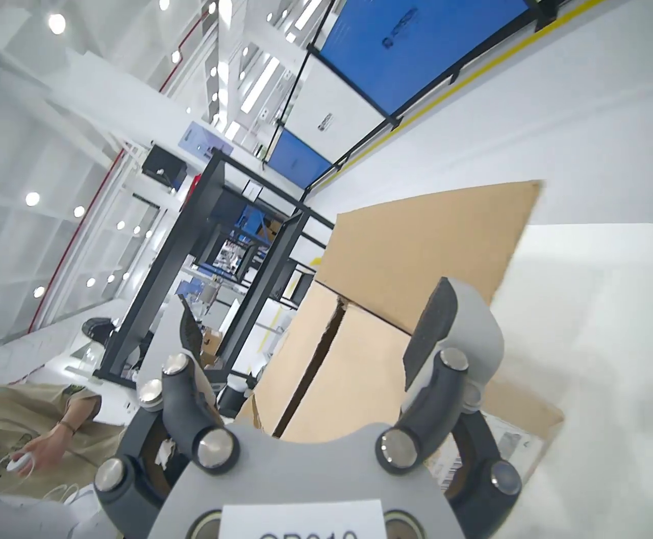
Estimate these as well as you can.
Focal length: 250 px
Pixel (484, 155) sits 1225 millimetres from the camera.
The distance from pixel (536, 335) to pixel (484, 155) is 1327 millimetres.
The vector from pixel (529, 324) to pixel (134, 119) has a length of 4614 millimetres.
In camera coordinates, pixel (134, 119) has a depth of 3242 millimetres.
